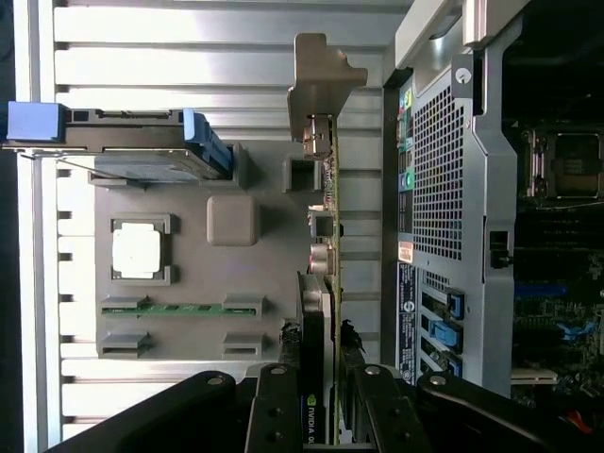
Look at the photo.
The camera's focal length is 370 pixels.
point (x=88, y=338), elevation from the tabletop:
0 centimeters
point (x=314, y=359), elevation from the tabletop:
22 centimeters
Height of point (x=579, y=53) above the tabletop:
2 centimeters
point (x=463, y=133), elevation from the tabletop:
13 centimeters
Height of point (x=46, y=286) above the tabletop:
0 centimeters
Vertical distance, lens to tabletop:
35 centimeters
